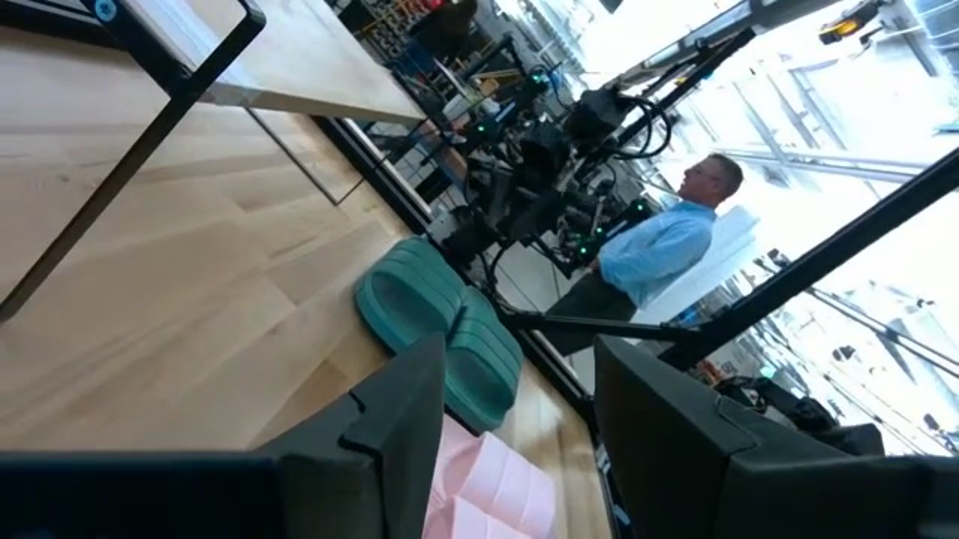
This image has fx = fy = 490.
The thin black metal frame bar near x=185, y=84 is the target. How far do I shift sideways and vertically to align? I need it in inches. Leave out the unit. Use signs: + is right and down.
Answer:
-4.4, -2.4
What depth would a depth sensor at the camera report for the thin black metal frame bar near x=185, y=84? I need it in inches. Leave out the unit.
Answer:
6.4
